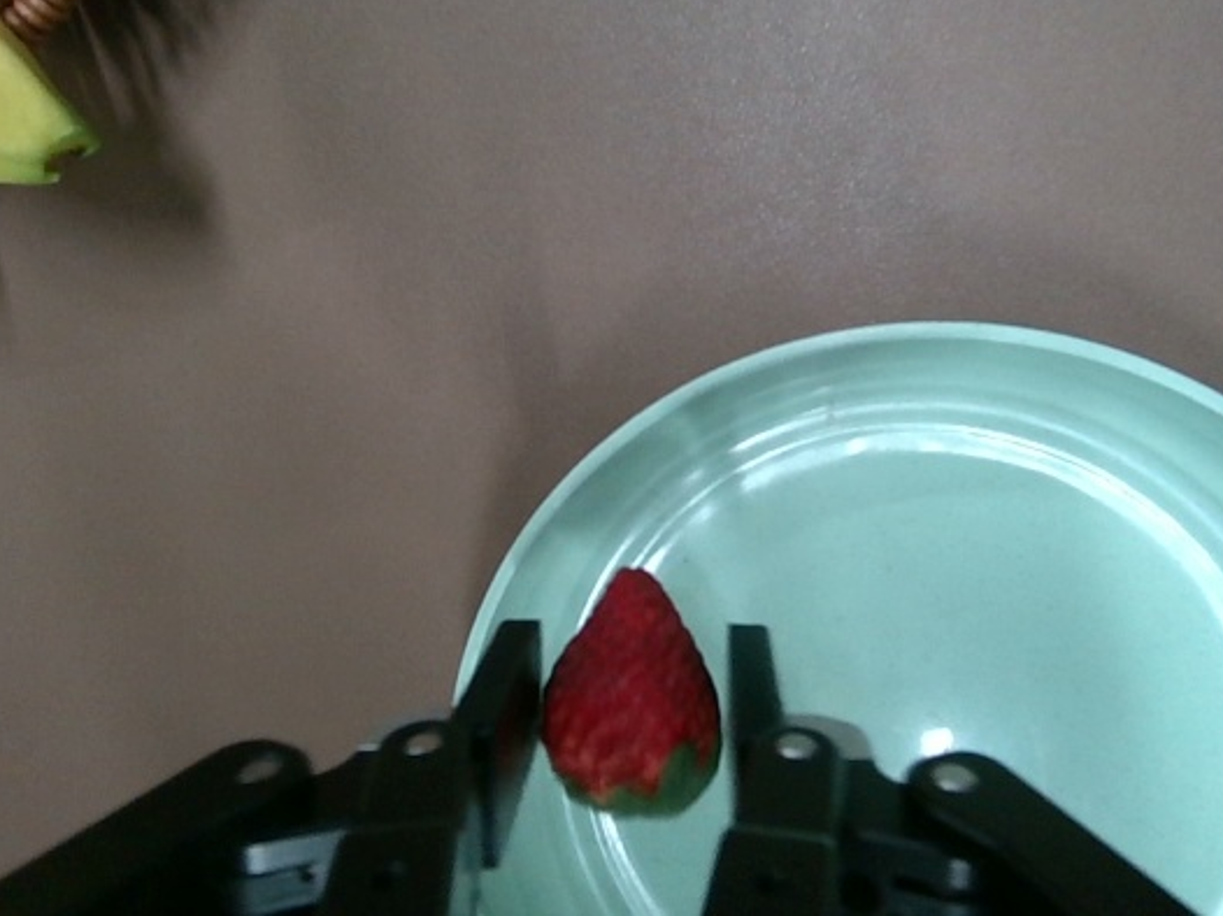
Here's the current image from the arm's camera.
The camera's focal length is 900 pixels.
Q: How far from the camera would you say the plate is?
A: 18.8cm.
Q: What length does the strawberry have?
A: 3.9cm.
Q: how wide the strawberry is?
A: 2.7cm.
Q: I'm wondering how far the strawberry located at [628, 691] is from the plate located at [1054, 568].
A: 10.0cm.
